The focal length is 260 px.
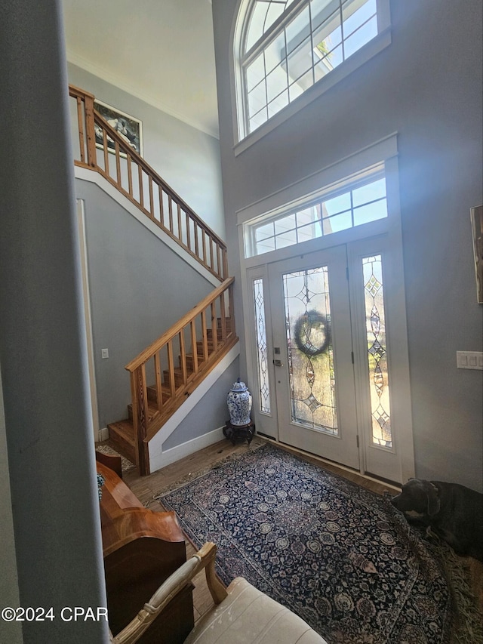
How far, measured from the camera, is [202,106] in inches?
199

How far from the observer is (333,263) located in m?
2.31

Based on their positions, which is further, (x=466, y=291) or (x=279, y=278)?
(x=279, y=278)

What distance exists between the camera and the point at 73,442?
464 millimetres

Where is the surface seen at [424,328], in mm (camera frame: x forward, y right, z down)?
(1845, 1285, 48)

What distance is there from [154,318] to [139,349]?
450mm

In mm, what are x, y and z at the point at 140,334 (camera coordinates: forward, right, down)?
(3430, -1315, 158)

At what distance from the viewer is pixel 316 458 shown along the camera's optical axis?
8.29ft

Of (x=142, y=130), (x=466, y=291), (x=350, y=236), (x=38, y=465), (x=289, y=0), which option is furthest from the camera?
(x=142, y=130)

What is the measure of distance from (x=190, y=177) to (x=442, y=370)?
535 centimetres

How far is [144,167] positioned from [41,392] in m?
3.98

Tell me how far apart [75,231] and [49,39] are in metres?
0.34

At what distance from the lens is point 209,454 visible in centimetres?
272

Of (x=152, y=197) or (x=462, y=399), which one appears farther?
(x=152, y=197)

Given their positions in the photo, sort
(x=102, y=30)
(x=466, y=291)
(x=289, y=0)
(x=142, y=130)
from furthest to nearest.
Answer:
(x=142, y=130) > (x=102, y=30) > (x=289, y=0) > (x=466, y=291)

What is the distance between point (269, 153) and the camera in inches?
109

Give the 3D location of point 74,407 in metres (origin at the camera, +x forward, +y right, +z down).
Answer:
(0.47, -0.30, 0.15)

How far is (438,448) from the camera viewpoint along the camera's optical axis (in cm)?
183

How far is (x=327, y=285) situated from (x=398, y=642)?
2.12 meters

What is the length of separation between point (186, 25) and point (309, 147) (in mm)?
3221

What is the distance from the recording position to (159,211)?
12.7ft

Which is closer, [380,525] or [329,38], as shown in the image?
[380,525]

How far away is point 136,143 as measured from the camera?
455 cm
